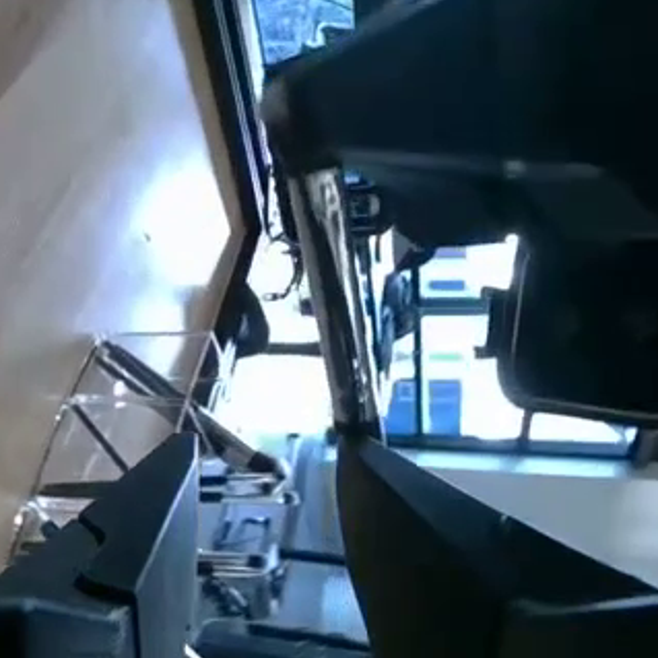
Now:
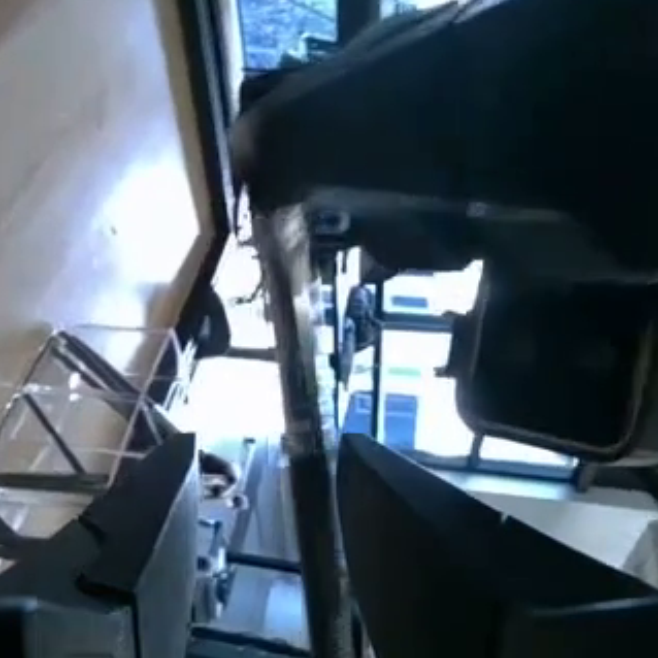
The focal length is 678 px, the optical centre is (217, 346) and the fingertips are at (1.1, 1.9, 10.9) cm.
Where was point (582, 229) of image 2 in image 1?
[623, 184]
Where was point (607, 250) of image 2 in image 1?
[650, 204]
